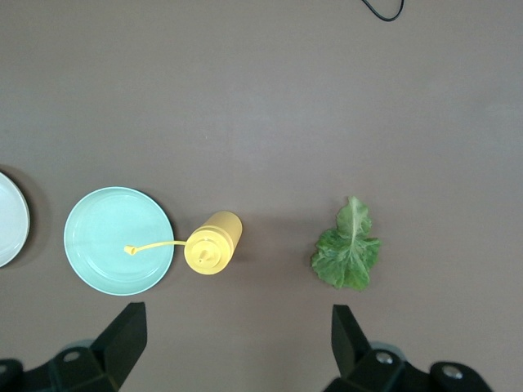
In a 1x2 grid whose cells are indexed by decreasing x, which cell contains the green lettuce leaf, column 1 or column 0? Column 0
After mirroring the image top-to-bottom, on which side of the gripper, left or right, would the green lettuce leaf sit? Right
